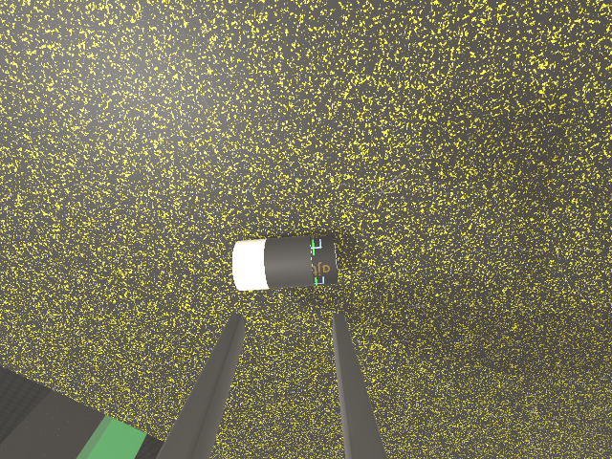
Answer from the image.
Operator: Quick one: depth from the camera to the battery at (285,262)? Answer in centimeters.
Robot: The battery at (285,262) sits about 12.1 cm away.
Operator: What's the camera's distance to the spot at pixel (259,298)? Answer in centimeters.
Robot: Looks like 15.9 cm.
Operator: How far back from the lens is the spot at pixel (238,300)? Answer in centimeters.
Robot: Roughly 16.0 cm.
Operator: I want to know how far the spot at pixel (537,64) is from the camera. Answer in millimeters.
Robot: Roughly 109 mm from the viewpoint.
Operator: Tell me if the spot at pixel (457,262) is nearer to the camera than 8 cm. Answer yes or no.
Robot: no
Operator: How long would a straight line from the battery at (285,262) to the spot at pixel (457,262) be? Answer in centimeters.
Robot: That's roughly 10.1 cm.
